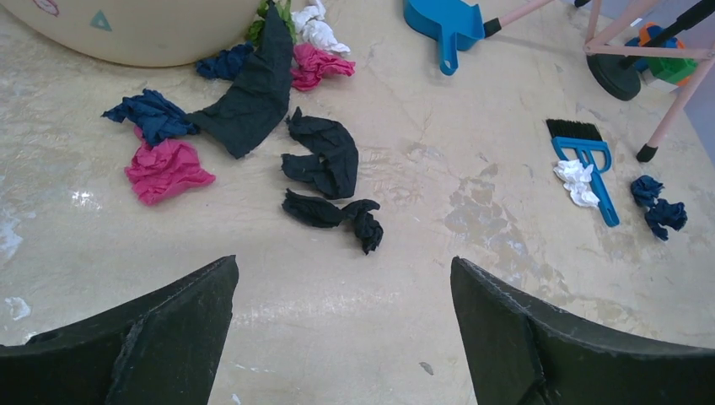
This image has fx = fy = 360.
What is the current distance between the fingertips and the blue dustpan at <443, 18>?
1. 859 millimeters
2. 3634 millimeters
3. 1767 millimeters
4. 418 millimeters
4
